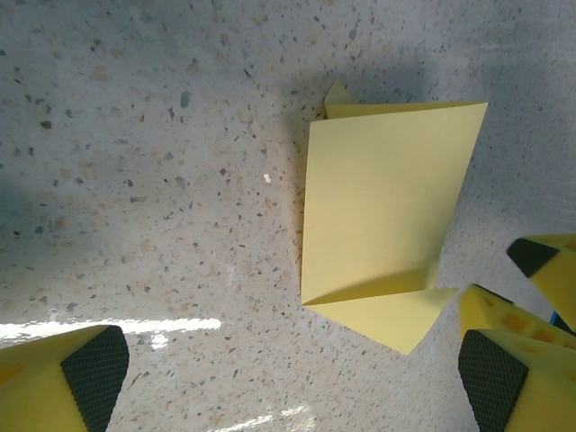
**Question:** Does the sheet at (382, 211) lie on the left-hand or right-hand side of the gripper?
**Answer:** It's right for the sheet at (382, 211).

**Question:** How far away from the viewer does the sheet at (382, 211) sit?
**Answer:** Looks like 17.6 cm.

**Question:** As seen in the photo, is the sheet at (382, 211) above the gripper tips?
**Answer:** Yes.

